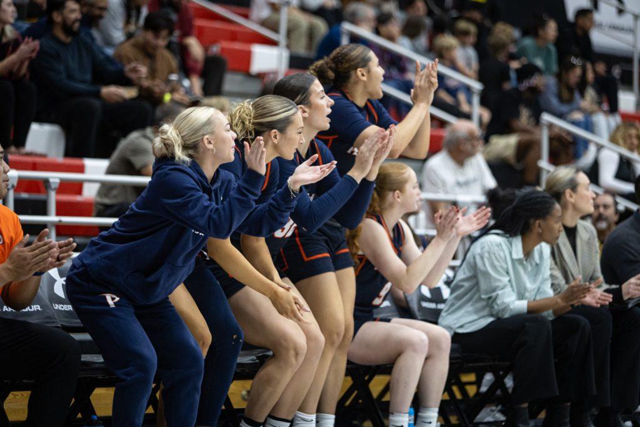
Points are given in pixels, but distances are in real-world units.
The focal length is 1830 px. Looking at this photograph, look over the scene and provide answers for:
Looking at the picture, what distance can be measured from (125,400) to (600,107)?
13.6 metres

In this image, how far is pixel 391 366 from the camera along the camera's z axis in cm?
893

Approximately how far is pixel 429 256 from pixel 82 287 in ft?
8.25

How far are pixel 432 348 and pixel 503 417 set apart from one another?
160 cm

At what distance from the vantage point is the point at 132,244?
6.26 metres

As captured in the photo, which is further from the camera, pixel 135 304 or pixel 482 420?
pixel 482 420

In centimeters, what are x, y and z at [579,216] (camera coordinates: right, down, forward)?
(147, 2, 1035)

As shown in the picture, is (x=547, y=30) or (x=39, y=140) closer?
(x=39, y=140)

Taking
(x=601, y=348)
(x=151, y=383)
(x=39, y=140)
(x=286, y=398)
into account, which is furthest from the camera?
(x=39, y=140)

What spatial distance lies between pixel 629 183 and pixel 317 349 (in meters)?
8.58

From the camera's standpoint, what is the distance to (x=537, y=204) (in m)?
9.52

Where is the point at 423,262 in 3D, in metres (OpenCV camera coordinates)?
(0.48, 0.23, 8.48)

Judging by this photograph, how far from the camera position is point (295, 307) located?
679 cm

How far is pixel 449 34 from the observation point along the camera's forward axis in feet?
68.2

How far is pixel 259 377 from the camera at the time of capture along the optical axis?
729 centimetres

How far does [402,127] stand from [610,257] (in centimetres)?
236

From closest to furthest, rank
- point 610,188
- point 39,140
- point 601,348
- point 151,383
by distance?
point 151,383, point 601,348, point 39,140, point 610,188

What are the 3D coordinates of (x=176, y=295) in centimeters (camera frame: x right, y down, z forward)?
(-54, 31, 690)

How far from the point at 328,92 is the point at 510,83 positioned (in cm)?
1080

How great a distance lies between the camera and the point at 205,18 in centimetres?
1897

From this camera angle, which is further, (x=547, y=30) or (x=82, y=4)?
(x=547, y=30)

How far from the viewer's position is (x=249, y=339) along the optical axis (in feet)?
24.4

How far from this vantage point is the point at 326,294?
770 centimetres
